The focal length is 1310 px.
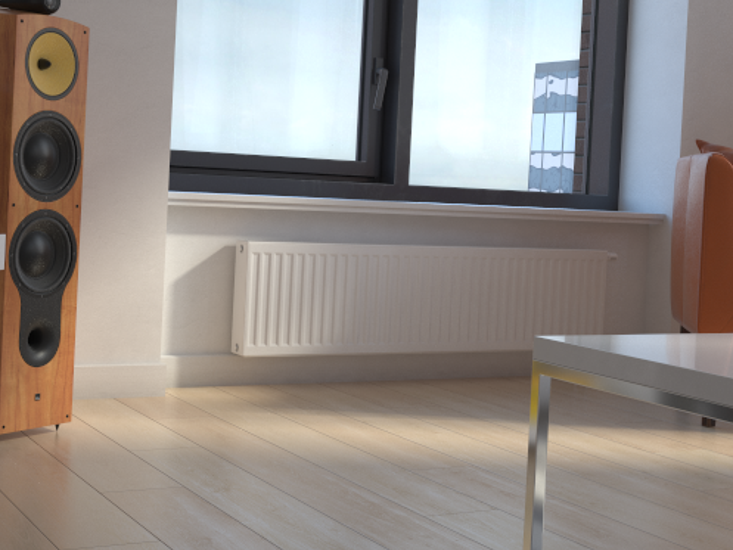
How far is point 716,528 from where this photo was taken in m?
2.62

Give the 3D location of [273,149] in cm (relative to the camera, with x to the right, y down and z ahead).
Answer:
(-32, -43, 451)

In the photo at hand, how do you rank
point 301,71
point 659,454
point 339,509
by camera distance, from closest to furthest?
point 339,509, point 659,454, point 301,71

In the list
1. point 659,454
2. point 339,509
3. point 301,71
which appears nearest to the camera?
point 339,509

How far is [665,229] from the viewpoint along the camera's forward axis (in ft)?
15.8

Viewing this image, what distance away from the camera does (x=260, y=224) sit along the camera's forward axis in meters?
4.16

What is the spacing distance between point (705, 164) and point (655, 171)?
1.15 m

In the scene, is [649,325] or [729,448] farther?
[649,325]

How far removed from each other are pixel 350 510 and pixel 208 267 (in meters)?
1.61

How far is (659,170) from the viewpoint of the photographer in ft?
15.9

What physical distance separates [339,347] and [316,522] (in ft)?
5.58

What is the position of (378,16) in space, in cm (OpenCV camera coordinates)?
(4, -92, 460)

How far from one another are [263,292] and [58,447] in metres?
1.10

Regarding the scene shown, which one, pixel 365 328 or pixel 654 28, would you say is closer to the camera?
pixel 365 328

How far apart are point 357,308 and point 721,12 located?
1.82m

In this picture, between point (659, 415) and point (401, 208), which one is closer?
point (659, 415)

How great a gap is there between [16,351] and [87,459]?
0.33m

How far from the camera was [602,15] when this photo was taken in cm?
507

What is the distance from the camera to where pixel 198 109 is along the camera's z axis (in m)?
4.37

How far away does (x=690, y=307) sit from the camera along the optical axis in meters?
3.83

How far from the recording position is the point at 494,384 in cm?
444

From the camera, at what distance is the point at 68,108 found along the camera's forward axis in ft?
10.5

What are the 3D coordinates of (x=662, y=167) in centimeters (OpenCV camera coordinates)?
(111, -40, 484)
